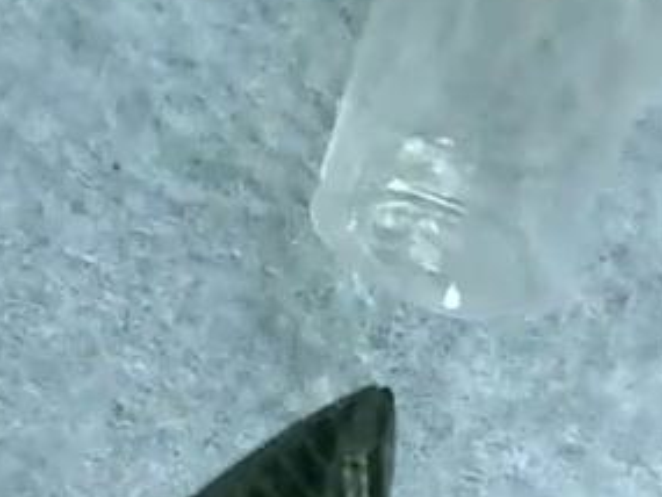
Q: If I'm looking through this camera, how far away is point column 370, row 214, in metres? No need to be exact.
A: 0.19m
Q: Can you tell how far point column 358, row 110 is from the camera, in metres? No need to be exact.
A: 0.18m
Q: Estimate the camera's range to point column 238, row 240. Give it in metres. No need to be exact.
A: 0.19m
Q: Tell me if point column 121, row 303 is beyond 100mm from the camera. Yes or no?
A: yes
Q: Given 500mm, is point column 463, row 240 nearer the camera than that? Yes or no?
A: yes
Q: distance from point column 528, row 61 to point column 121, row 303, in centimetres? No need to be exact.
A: 9cm
